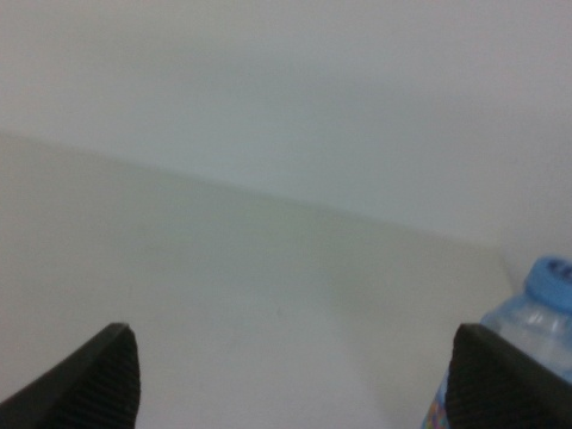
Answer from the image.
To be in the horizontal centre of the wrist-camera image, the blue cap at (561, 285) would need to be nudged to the left.
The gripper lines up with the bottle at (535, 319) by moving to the right.
